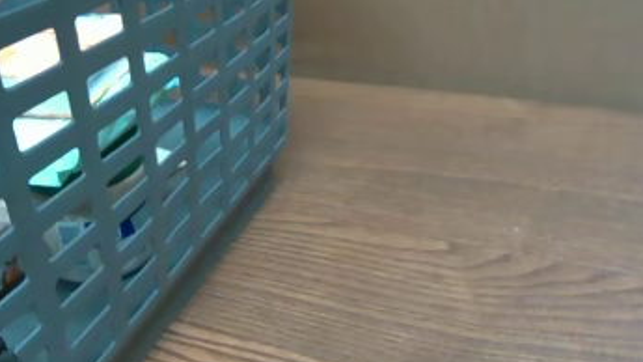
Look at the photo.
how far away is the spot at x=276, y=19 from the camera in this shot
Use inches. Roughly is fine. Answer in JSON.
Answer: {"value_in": 17}
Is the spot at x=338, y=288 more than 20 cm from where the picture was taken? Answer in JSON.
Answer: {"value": true}
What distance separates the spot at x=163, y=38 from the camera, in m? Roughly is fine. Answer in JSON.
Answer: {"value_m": 0.29}
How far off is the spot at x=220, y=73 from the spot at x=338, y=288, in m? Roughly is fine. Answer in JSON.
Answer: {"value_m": 0.16}
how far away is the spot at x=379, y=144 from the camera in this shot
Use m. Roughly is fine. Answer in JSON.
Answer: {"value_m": 0.56}
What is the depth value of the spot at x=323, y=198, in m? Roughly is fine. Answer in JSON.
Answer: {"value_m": 0.49}
